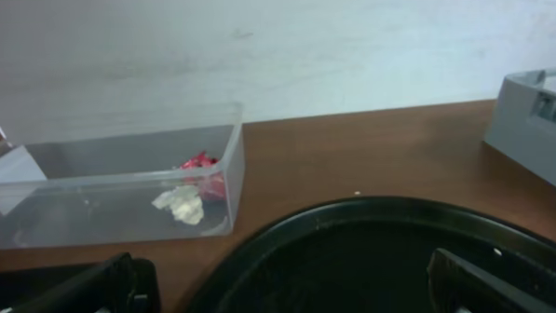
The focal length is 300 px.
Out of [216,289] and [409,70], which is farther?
[409,70]

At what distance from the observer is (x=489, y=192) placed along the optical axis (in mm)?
368

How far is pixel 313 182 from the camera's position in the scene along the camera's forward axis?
425 millimetres

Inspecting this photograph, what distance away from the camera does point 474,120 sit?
54.2cm

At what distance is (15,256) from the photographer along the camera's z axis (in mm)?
349

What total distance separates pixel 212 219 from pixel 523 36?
25.75 inches

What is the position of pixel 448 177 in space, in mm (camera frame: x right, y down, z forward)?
(231, 28, 403)

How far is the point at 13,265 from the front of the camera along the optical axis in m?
0.34

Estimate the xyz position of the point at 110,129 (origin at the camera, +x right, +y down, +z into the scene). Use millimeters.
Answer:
(-347, -57, 631)

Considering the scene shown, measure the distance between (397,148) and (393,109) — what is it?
0.17 meters

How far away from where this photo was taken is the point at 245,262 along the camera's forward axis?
0.974ft

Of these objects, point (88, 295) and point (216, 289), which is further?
point (216, 289)

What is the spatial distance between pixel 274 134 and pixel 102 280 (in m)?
0.50

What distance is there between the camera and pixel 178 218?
325mm

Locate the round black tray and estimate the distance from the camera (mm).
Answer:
(359, 272), 283 mm

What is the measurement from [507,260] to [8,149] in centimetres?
58.6

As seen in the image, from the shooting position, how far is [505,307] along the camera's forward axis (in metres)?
0.06

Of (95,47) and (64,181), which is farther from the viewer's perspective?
(95,47)
